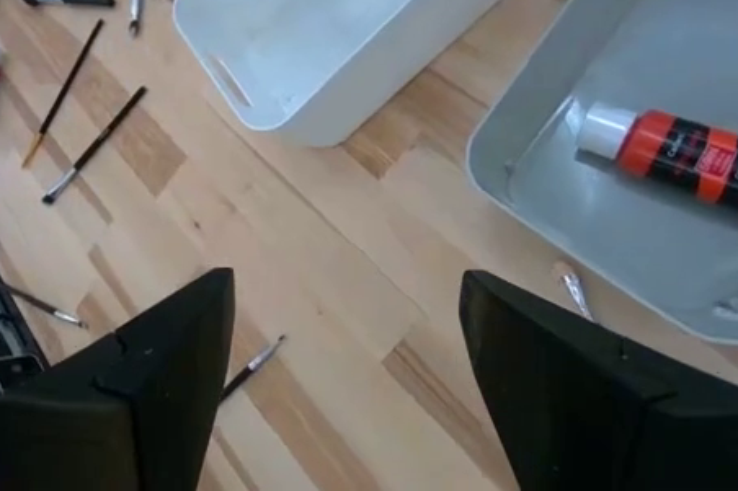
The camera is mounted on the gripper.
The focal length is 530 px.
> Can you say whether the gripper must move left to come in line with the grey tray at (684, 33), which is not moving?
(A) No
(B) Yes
A
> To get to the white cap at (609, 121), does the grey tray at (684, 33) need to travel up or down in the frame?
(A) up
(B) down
B
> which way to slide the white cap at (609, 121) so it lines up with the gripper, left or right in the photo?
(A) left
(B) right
A
